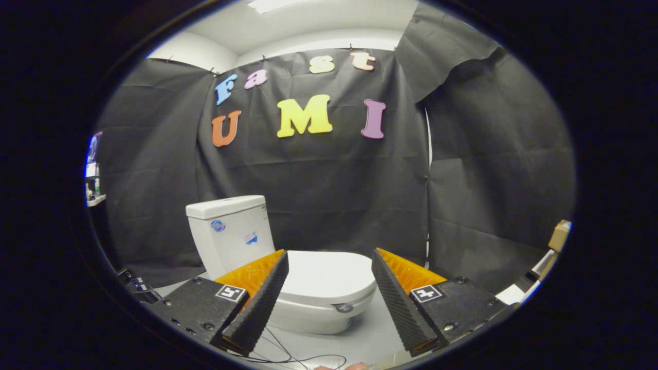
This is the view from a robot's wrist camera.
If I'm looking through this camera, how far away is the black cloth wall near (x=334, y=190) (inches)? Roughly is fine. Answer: 43 inches.
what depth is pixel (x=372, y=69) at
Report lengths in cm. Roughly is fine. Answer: 90 centimetres.
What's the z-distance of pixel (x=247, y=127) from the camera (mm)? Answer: 1080 millimetres.
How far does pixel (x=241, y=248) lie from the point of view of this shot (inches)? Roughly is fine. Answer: 20 inches.
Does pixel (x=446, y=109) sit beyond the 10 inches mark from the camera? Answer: Yes.
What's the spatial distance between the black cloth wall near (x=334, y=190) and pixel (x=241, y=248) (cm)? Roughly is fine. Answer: 72 centimetres.
